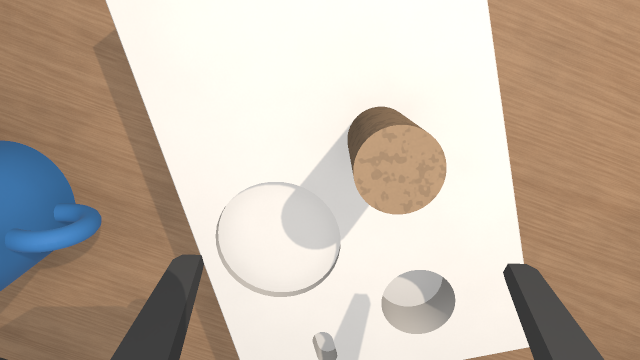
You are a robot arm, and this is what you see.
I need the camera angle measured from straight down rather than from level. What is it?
about 16°
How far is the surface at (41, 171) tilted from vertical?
about 3°
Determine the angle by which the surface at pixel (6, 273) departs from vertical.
about 3°
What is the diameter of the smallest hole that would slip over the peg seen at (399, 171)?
about 3 cm
